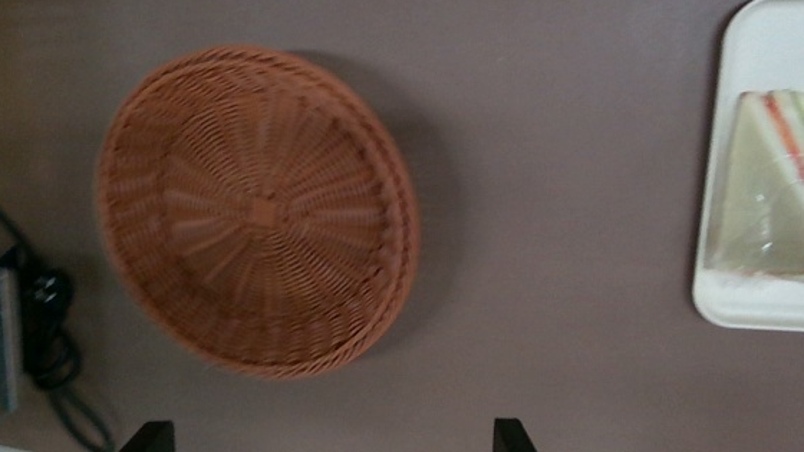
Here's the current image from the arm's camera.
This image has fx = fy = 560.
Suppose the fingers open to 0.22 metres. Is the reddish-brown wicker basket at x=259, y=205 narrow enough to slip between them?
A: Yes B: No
B

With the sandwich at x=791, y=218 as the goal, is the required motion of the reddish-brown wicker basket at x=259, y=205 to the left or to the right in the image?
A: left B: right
B

